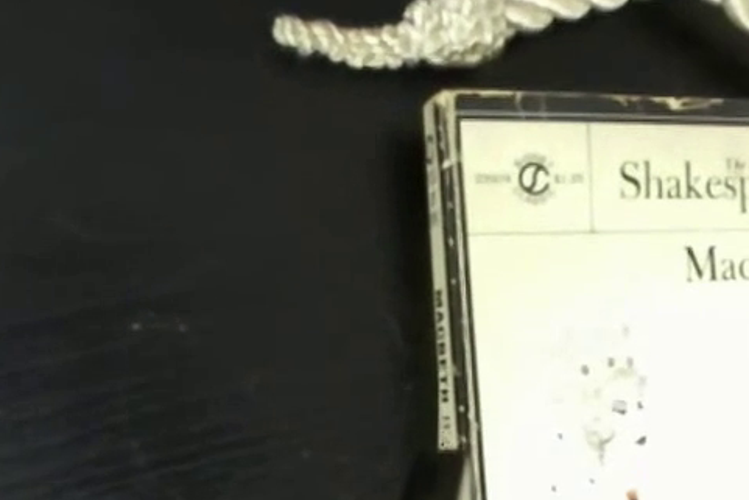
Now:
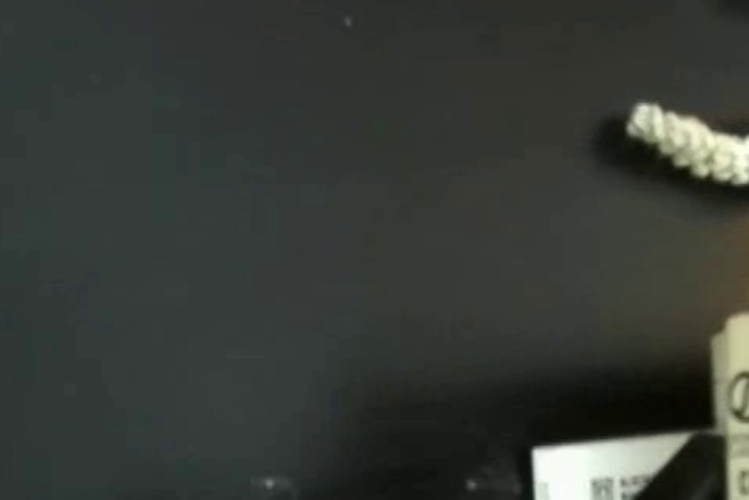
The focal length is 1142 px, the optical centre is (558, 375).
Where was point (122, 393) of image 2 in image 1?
out of view
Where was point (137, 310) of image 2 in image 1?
out of view
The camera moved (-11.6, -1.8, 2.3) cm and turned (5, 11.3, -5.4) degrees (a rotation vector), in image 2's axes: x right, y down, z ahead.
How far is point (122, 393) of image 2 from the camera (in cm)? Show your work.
Same point in image 1: out of view, so can't triangulate
Depth by eye ≈ 16.2 cm
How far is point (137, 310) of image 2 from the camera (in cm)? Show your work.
Same point in image 1: out of view, so can't triangulate
Depth by eye ≈ 16.4 cm
